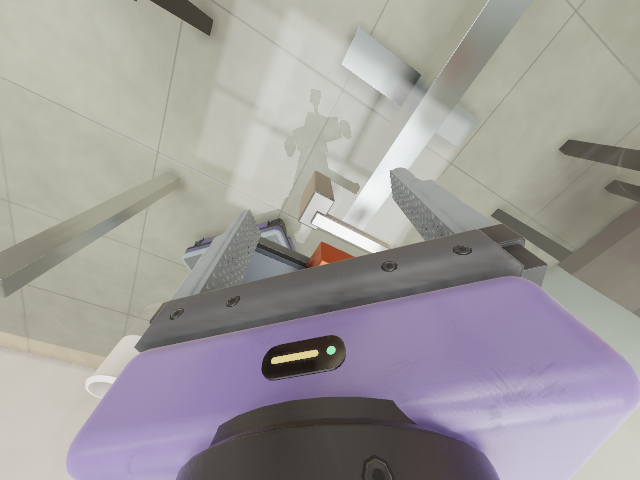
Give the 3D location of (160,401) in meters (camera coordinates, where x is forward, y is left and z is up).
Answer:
(0.051, 0.035, -0.036)

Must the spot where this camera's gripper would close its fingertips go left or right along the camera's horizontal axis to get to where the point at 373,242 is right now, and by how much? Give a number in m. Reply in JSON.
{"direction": "right", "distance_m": 0.059}

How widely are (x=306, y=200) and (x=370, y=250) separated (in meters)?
0.091

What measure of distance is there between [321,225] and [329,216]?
13mm

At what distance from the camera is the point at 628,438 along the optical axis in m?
0.942

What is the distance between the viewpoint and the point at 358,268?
0.234ft

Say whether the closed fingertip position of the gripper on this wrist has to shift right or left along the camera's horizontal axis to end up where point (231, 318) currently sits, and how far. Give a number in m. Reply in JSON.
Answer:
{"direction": "left", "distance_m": 0.027}

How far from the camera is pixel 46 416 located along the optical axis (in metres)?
1.579

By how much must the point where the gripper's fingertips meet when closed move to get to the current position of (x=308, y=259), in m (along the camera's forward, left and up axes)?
(0.215, 0.021, -0.062)

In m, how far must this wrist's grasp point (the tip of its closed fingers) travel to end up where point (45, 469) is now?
2.545

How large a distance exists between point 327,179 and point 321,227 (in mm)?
76

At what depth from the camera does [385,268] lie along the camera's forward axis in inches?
2.66

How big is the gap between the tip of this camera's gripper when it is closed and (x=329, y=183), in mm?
104

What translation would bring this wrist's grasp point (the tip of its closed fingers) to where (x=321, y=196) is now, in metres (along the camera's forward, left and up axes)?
(0.049, -0.001, 0.015)

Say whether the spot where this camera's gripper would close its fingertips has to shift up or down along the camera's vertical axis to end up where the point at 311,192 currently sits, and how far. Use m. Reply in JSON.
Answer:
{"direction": "up", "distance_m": 0.022}

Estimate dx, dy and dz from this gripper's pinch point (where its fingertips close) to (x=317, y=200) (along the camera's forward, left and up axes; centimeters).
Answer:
(5.1, 0.3, 1.2)

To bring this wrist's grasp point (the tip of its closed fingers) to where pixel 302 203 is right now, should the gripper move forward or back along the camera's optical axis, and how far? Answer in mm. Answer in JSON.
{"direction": "forward", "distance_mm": 87}

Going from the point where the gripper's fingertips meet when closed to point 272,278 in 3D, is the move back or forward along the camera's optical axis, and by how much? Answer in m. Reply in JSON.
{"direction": "back", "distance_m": 0.104}

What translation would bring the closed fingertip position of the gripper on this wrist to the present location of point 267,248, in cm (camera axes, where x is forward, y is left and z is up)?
(18.1, 8.3, -4.2)

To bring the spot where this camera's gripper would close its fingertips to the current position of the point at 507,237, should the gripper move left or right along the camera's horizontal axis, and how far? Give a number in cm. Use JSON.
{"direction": "right", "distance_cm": 6.2}
